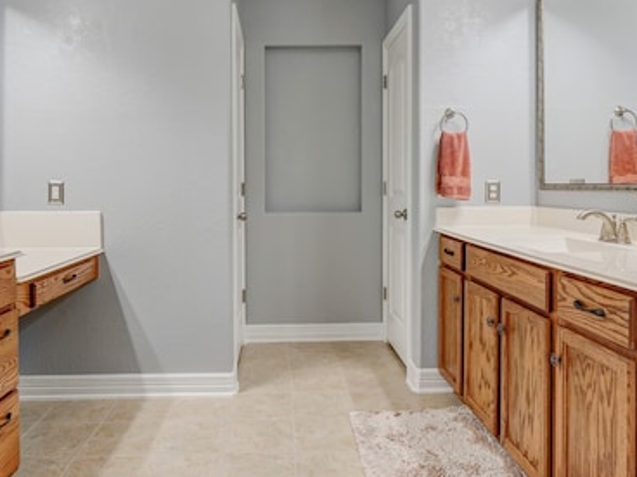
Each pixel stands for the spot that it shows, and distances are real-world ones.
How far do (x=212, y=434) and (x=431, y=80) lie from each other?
197 centimetres

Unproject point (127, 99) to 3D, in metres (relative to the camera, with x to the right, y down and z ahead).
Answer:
(-0.95, -0.69, 2.48)

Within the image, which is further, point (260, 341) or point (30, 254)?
point (260, 341)

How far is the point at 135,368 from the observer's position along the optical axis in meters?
2.63

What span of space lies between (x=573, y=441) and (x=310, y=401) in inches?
52.0

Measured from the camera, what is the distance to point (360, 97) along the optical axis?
11.5ft

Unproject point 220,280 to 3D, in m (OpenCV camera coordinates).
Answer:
(-0.50, 0.21, 2.62)

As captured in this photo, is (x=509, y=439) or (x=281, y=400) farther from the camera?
(x=281, y=400)

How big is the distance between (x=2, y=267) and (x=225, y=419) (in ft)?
4.00

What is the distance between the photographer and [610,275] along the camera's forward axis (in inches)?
52.0

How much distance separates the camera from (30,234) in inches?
98.1

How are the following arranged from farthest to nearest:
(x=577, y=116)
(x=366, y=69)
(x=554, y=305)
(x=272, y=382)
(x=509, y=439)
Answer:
(x=366, y=69) > (x=272, y=382) > (x=577, y=116) > (x=509, y=439) > (x=554, y=305)

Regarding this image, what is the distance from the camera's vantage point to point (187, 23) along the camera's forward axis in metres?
2.47

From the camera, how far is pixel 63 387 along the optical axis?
8.57 feet

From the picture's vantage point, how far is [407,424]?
2.37 m

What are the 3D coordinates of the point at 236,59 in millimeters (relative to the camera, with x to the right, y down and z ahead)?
(-460, -999, 2784)

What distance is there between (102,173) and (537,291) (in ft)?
6.56

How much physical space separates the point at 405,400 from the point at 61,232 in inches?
74.5

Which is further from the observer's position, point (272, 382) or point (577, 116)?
point (272, 382)

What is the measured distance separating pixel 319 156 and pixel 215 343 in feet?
5.04

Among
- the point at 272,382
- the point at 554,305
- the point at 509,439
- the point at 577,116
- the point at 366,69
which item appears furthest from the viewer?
the point at 366,69

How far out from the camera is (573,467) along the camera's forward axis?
1573 mm

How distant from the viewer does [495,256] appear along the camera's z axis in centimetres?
203
